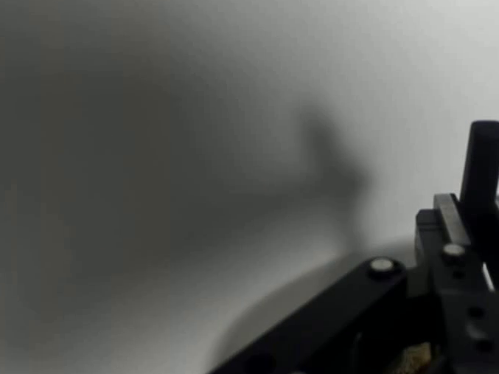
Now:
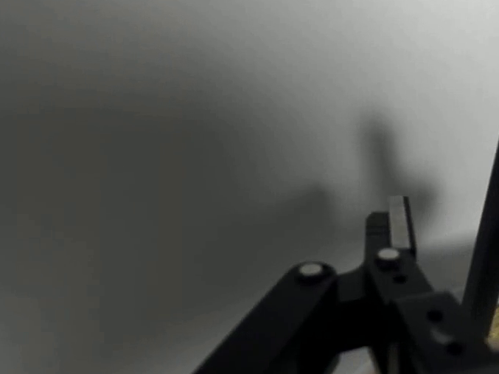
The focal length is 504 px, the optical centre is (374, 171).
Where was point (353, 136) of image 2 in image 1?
[305, 129]
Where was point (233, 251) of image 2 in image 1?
[182, 230]
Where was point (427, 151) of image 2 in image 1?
[376, 149]
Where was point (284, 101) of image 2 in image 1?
[239, 91]
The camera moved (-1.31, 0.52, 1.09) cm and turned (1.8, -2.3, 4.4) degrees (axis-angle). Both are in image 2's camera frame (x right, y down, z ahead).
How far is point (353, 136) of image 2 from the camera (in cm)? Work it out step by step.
Match in image 1: (305, 129)
Lens distortion: small
With the camera's turn undone = (305, 129) rotated by (-1.8, 2.3, -4.4) degrees = (323, 150)
Disparity in x = 323 - 353 = -30 px
Pixels from centre = 323 - 374 = -51 px
Depth = (focal length * move right - pixels from centre * move ahead) / disparity = (504 * (-1.31) - (-51) * 1.09) / (-30) = (-660.24 - (-55.59)) / (-30) = -604.65 / (-30) = 20.2 cm
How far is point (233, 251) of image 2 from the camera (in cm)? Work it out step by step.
Match in image 1: (182, 230)
Lens distortion: small
With the camera's turn undone = (182, 230) rotated by (-1.8, 2.3, -4.4) degrees = (210, 259)
Disparity in x = 210 - 233 = -23 px
Pixels from centre = 210 - 374 = -164 px
Depth = (focal length * move right - pixels from centre * move ahead) / disparity = (504 * (-1.31) - (-164) * 1.09) / (-23) = (-660.24 - (-178.76)) / (-23) = -481.48 / (-23) = 20.9 cm
